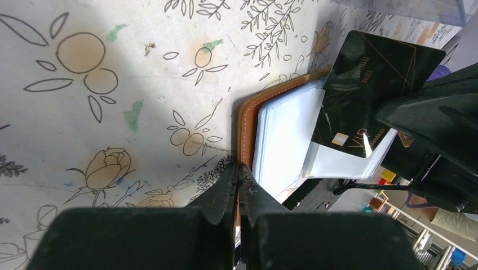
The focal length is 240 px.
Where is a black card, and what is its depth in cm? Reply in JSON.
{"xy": [384, 67], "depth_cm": 14.3}
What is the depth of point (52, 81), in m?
0.068
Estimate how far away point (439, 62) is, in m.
0.134
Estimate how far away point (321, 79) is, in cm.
16.2
